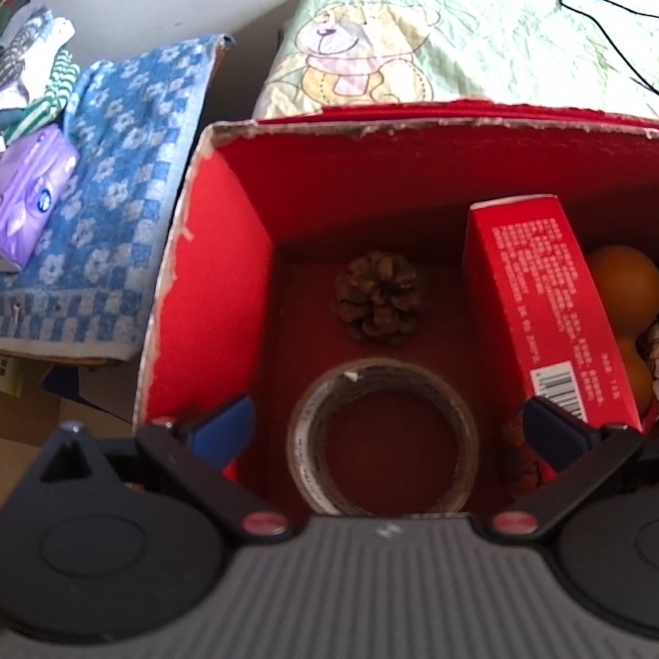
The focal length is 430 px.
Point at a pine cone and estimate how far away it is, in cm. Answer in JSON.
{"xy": [379, 296], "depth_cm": 23.1}
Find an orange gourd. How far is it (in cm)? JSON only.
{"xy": [622, 288], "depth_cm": 20.2}
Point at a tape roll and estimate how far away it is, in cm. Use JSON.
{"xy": [385, 433], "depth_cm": 23.4}
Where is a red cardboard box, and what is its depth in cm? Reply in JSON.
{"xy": [207, 282], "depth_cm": 17.5}
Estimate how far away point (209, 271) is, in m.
0.176
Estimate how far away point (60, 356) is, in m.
0.309
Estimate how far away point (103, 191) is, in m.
0.375
